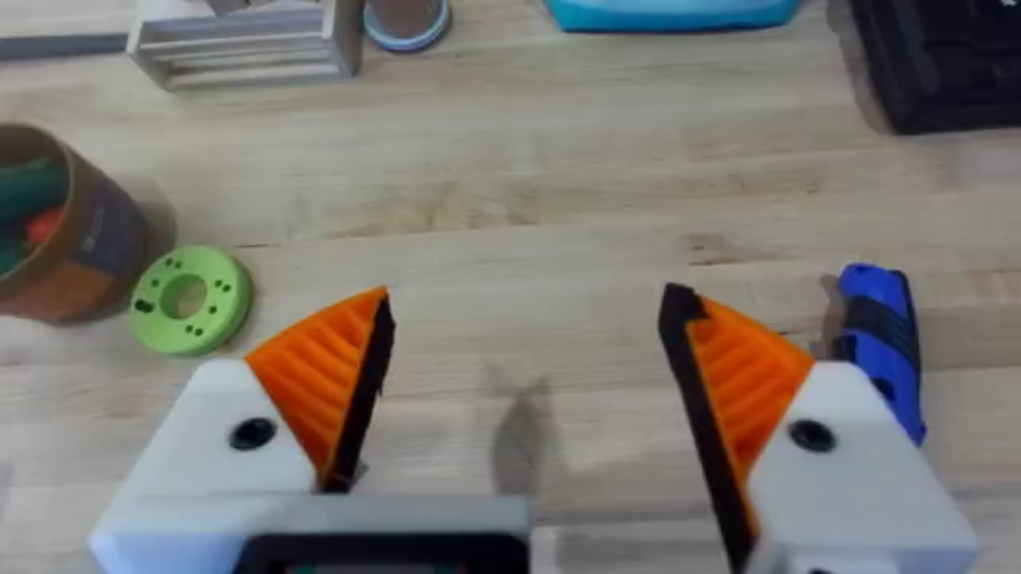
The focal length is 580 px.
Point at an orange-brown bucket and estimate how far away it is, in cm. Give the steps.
Pixel: (75, 276)
Edges: (73, 152), (73, 319)
Apparent size = 319 − 152 = 167 px
Actual size ≈ 13.0 cm
Depth = focal length × actual size / apparent size = 580 × 13.0 / 167 = 45.1 cm
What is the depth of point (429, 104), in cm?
52.1
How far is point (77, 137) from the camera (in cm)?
54.0
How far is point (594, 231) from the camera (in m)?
0.47
